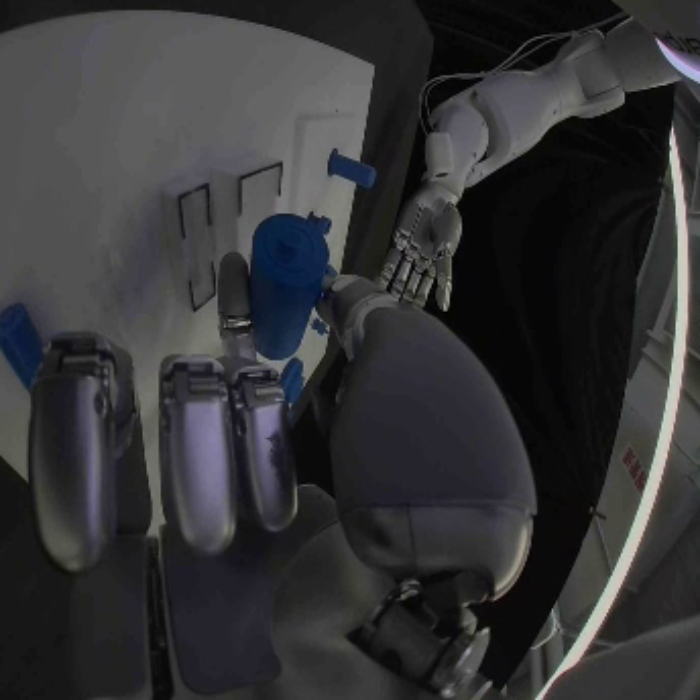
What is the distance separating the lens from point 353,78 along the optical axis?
0.713 ft

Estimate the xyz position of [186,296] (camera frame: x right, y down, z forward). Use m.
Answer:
(-0.088, -0.023, 0.128)

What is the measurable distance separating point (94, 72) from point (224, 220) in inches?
3.41

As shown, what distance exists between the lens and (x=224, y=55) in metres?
0.09

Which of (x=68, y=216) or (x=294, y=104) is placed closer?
(x=68, y=216)

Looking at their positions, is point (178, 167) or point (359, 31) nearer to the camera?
point (178, 167)

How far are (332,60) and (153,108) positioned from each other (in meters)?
0.17

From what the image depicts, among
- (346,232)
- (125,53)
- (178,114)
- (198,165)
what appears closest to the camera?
(125,53)

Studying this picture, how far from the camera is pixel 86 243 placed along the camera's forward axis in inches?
2.77

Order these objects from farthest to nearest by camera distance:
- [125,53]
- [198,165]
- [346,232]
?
[346,232] → [198,165] → [125,53]

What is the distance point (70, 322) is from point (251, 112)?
0.430 feet

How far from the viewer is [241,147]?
13.1 cm

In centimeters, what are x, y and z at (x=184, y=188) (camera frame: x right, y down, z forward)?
(-7.8, -6.3, 10.6)

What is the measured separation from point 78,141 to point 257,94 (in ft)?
0.34

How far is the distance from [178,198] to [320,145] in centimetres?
14.8

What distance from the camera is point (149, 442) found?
0.467ft

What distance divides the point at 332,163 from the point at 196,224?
0.16 meters

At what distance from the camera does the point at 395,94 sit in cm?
35.7

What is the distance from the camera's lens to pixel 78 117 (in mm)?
48

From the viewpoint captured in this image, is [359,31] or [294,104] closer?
[294,104]

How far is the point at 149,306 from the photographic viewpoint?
114 mm

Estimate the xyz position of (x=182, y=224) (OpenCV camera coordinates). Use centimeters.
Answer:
(-7.5, -4.6, 10.3)

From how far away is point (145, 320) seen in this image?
0.12 meters
